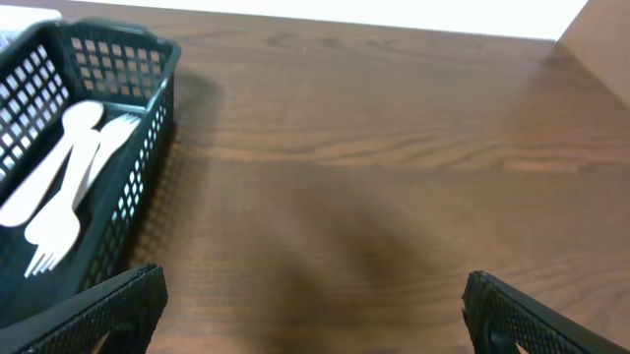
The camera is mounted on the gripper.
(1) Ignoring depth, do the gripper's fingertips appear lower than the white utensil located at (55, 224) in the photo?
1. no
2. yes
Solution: 2
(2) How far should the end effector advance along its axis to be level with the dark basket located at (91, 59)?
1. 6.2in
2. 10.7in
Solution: 2
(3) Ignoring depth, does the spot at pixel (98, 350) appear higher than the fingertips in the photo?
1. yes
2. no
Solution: 2
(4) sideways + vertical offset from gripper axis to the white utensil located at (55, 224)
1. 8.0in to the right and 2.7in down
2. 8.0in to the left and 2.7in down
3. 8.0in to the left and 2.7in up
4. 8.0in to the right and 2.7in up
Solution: 2
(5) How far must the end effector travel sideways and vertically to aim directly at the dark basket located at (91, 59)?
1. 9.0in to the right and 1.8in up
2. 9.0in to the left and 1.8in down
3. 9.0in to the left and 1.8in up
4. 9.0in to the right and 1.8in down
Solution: 3
